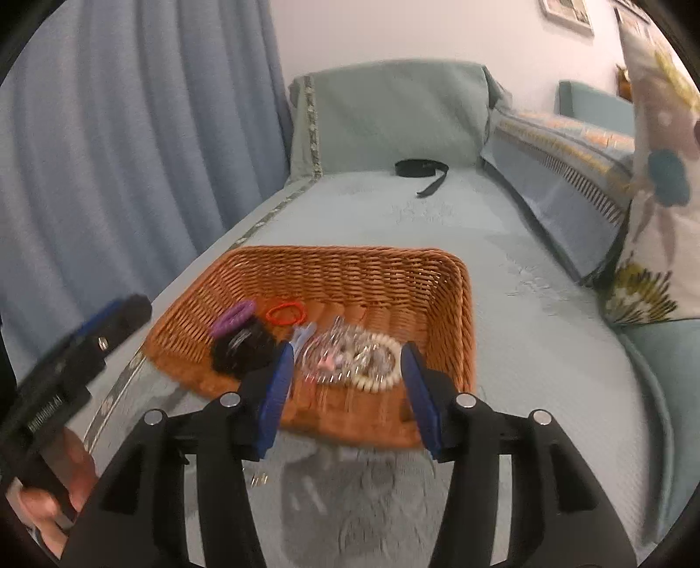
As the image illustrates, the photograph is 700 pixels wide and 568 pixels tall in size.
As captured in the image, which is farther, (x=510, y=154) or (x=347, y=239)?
(x=510, y=154)

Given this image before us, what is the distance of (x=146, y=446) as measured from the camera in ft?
0.157

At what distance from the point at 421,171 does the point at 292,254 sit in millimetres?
651

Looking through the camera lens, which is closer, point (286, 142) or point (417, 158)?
point (417, 158)

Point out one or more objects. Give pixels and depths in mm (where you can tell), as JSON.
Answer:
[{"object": "black strap", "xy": [419, 171], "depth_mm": 791}, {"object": "black scrunchie", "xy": [243, 345], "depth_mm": 207}, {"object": "purple spiral hair tie", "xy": [232, 318]}, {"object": "orange wicker basket", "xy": [437, 280], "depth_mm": 255}, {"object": "floral cushion", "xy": [660, 197]}, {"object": "white bead bracelet", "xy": [384, 367]}]

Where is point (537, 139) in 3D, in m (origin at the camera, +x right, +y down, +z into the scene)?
(0.442, -0.339, 0.449)

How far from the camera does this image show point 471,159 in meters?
0.823

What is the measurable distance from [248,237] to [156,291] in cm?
27.1

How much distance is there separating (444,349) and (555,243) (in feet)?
1.153

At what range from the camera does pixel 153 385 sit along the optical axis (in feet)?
0.799

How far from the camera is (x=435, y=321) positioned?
244mm

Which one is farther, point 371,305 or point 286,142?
point 286,142

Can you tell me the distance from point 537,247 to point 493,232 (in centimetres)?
8.7

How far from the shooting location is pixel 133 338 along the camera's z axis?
32.8 centimetres

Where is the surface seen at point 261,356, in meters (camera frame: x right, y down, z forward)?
(-0.075, 0.063, 0.218)

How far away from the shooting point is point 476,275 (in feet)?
1.073

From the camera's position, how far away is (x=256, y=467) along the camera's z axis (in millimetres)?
168

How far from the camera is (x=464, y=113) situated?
76.6cm
